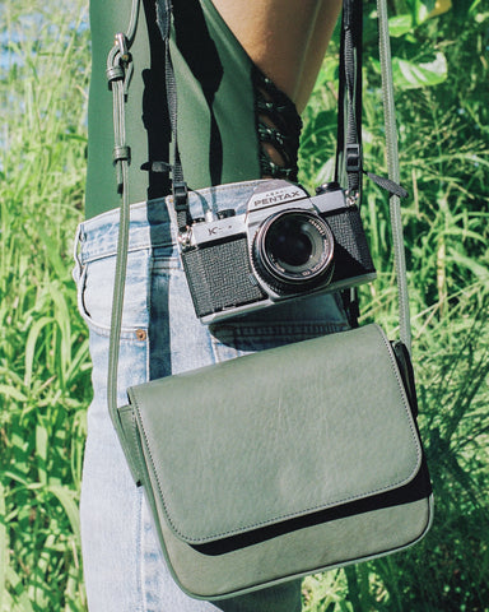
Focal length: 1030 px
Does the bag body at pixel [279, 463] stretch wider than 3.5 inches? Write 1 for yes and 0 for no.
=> 1
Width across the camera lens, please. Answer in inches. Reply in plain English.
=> I'd put it at 2.5 inches.
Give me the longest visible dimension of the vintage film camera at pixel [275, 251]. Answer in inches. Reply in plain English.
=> It's 5.4 inches long.
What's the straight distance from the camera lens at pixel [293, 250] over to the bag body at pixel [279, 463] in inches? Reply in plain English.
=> Looks like 6.3 inches.
